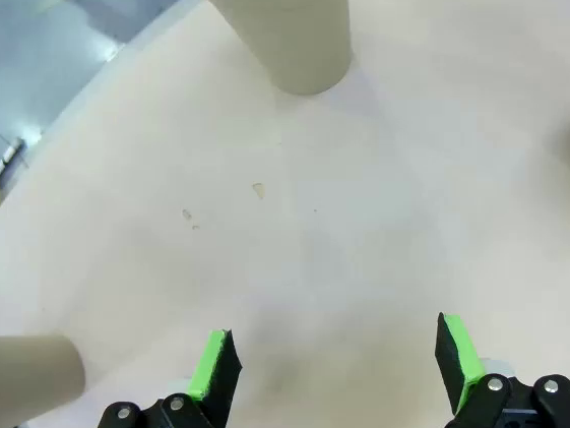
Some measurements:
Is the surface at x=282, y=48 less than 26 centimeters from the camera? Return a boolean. true
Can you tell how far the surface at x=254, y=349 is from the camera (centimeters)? approx. 24.7 centimeters
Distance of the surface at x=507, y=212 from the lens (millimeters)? approx. 218 millimeters
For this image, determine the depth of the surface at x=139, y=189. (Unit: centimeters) approx. 28.8 centimeters
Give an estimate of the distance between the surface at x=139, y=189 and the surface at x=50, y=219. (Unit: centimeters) approx. 11.6 centimeters
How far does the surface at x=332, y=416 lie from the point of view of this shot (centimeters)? approx. 22.7 centimeters
